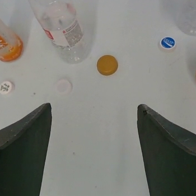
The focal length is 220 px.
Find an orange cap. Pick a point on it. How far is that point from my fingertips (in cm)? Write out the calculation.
Where the fingertips would meet: pixel (93, 109), depth ≈ 14.9 cm
Orange cap: pixel (107, 64), depth ≈ 42.0 cm
Forward = object depth - fingertip depth = 42.0 - 14.9 = 27.1 cm
Right of the fingertips ≈ 2.4 cm
Down from the fingertips ≈ -5.6 cm
Total distance = sqrt(forward^2 + right^2 + down^2) = sqrt(27.1^2 + 2.4^2 + (-5.6)^2) = 27.8 cm
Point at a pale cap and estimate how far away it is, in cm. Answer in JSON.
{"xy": [63, 85], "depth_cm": 42.5}
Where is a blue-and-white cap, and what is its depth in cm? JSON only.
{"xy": [167, 42], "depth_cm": 41.1}
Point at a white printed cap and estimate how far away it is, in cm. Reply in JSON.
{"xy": [6, 87], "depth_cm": 44.7}
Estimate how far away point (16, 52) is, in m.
0.458
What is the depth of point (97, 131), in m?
0.381
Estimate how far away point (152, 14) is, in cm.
46.1
